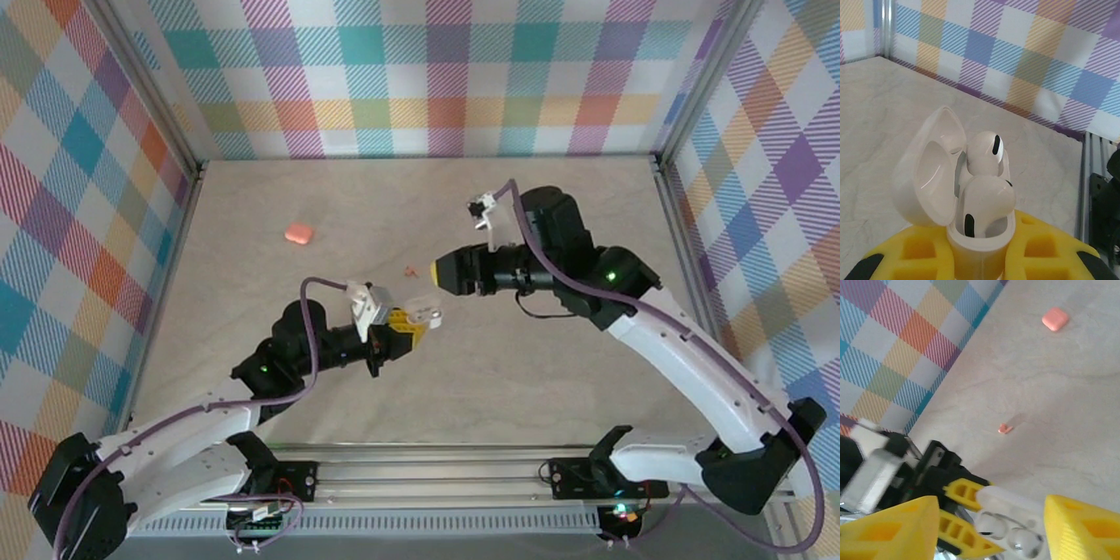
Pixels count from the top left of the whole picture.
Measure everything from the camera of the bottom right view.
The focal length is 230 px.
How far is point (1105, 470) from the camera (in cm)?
35.9
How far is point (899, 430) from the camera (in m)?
0.76
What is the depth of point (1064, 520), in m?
0.07
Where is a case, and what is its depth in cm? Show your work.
Position in the image: (1007, 504)
Endpoints: (1005, 548), (1024, 498)
Span in pixels = √((1024 − 1005)² + (548 − 498)²) = 53 px
Actual span ≈ 3.9 cm
Depth = focal length × actual span / span in pixels = 230 × 3.9 / 53 = 16.9 cm
